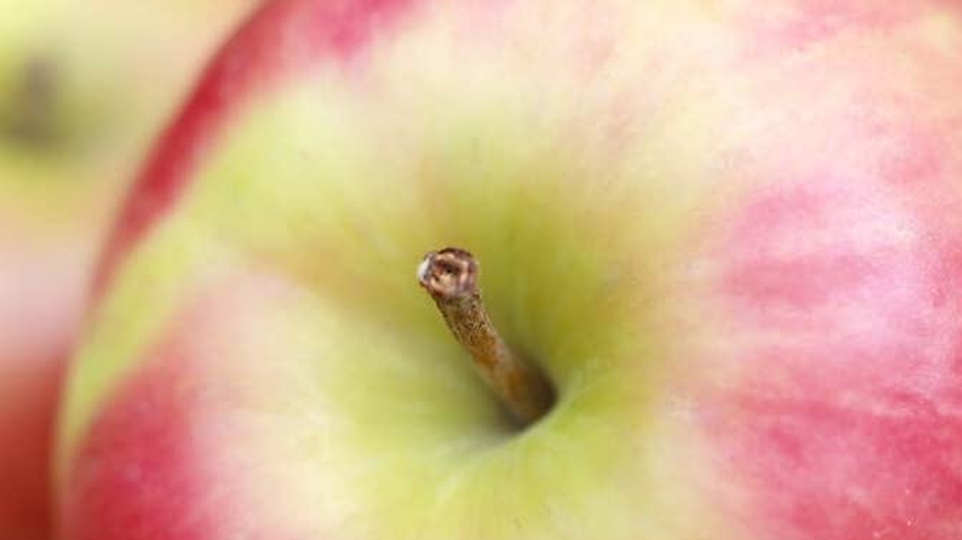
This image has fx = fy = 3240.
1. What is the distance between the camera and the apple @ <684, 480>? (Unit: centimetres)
20.1 cm.
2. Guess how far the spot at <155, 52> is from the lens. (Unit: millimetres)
264 mm.
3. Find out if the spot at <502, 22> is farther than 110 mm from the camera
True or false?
True.
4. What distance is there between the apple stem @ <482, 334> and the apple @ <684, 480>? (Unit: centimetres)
1.6 cm.
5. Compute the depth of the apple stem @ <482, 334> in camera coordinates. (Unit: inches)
8.0 in.
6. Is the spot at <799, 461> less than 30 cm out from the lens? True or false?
True.
